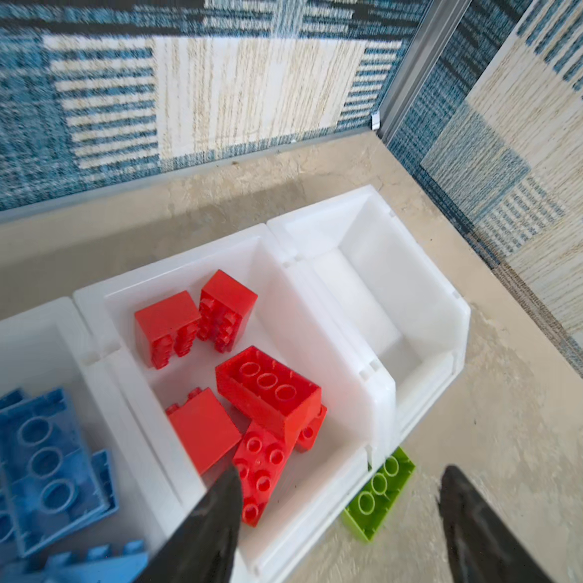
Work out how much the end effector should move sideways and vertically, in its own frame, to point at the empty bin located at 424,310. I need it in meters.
right by 0.083; down by 0.071

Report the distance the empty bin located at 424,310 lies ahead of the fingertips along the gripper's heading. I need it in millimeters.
211

